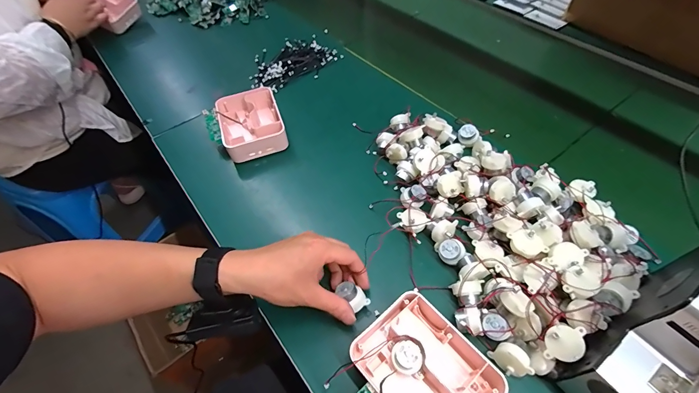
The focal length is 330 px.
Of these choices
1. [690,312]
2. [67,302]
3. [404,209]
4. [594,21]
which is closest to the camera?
[690,312]

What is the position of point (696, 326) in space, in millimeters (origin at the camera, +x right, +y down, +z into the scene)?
(254, 95, 240)

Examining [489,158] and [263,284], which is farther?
[489,158]

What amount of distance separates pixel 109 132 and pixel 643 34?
1.23 m

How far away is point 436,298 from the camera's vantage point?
392 millimetres

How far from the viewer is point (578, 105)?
2.011 ft

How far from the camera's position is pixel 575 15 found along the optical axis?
735 mm

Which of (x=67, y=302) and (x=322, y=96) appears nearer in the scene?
(x=67, y=302)

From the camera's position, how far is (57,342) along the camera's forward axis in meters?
0.87

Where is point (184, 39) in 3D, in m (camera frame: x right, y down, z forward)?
(-0.423, -0.404, 0.843)

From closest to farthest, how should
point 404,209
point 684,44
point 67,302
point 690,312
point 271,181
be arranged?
point 690,312, point 67,302, point 404,209, point 271,181, point 684,44

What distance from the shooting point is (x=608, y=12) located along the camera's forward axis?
0.68 meters

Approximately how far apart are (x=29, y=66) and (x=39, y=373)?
77.1cm

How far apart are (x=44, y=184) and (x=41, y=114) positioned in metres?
0.24

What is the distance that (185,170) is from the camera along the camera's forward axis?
1.791 feet

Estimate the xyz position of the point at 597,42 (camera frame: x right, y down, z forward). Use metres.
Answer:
(0.540, -0.336, 0.715)

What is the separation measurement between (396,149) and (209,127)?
1.025 ft

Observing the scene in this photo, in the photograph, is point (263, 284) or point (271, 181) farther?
point (271, 181)

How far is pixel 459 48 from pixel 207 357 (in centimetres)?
96.9

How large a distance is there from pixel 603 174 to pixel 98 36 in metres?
1.08

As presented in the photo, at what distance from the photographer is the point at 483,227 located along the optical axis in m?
0.40

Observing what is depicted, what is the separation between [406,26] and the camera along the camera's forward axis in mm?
796

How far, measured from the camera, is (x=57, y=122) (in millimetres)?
733
